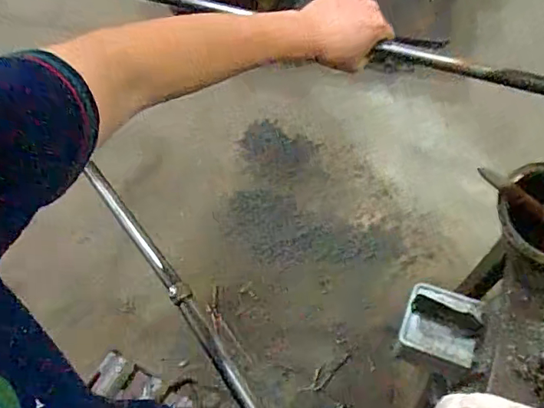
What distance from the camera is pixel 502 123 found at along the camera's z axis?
4.446 feet

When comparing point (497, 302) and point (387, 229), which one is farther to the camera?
point (387, 229)

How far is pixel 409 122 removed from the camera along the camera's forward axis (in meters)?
1.487

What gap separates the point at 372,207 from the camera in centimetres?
154.3

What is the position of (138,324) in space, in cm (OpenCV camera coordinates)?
(-34.5, 31.1, 133.9)

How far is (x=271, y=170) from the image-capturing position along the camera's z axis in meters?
1.584

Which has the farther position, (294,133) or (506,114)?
(294,133)

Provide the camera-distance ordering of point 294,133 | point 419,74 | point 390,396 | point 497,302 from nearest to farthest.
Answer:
1. point 497,302
2. point 390,396
3. point 419,74
4. point 294,133

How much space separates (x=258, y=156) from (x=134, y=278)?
52.7cm

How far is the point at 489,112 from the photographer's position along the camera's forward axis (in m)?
1.366

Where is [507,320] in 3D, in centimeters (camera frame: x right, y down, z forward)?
(29.1, 14.4, 61.6)

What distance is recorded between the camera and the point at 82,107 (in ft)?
1.091

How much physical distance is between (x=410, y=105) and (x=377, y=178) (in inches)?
9.57

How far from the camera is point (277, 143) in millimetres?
1578

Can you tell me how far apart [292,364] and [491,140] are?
81.2cm

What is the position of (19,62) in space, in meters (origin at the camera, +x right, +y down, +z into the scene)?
(-0.150, -0.084, 0.311)

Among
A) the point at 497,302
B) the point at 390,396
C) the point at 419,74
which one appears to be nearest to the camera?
the point at 497,302

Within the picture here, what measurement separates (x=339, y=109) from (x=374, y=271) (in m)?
0.495

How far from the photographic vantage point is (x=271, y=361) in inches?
51.81

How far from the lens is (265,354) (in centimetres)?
131.6

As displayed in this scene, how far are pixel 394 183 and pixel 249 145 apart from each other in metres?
0.459

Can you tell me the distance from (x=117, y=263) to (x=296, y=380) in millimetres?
548

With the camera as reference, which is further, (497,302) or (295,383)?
(295,383)
